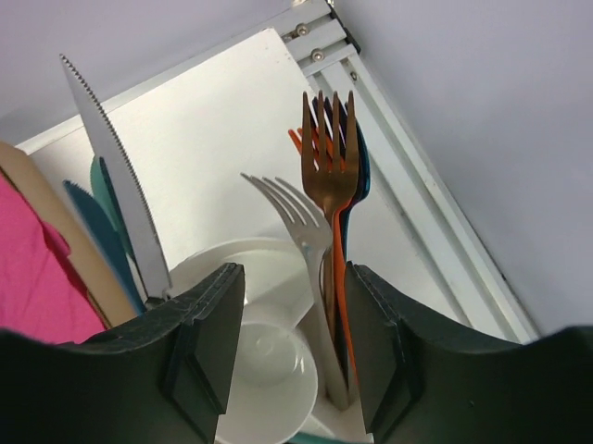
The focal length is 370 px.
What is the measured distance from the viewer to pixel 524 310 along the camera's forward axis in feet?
1.107

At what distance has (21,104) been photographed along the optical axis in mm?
287

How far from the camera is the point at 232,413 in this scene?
200 mm

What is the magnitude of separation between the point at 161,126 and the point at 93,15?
0.304 feet

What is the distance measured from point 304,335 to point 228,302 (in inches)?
3.95

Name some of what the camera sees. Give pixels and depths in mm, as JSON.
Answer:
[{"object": "serrated knife", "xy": [116, 176], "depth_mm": 157}, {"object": "pale silver-grey fork", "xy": [304, 231], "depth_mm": 182}]

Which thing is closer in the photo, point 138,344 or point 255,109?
point 138,344

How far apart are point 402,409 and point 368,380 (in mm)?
35

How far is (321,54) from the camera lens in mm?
349

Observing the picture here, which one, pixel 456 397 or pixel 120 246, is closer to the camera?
pixel 456 397

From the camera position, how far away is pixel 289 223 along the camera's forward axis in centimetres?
18.1

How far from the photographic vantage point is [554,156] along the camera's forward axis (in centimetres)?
23.3

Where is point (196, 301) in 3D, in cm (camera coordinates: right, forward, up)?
(-2.7, 9.9, -2.2)

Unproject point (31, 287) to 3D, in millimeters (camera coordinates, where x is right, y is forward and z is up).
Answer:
(-188, 257, -47)

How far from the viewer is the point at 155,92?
1.050 ft

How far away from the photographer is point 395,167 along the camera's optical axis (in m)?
0.338

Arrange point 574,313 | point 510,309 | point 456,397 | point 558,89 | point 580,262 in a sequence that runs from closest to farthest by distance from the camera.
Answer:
point 456,397 < point 558,89 < point 580,262 < point 574,313 < point 510,309

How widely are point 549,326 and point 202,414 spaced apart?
0.348 meters
